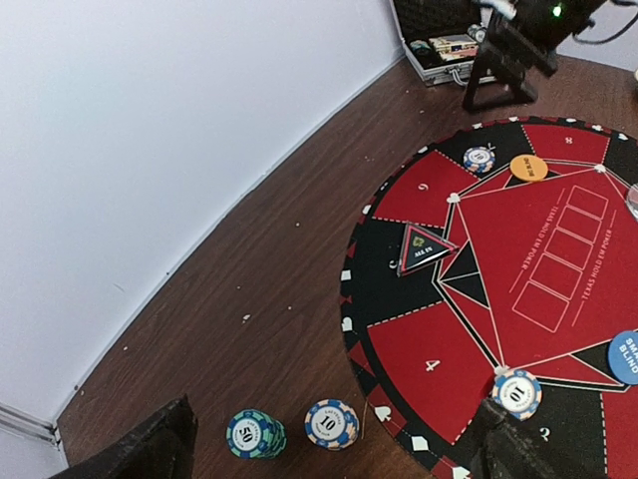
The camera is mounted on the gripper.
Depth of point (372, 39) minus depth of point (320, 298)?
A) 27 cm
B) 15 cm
A
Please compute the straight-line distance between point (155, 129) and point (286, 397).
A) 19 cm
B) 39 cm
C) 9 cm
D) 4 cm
B
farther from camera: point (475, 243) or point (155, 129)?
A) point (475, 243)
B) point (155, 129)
B
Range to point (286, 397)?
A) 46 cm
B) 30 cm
B
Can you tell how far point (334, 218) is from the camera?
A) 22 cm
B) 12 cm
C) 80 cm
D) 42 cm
D
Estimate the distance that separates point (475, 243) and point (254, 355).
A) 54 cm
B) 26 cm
B
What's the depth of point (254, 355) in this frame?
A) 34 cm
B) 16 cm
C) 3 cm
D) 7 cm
A
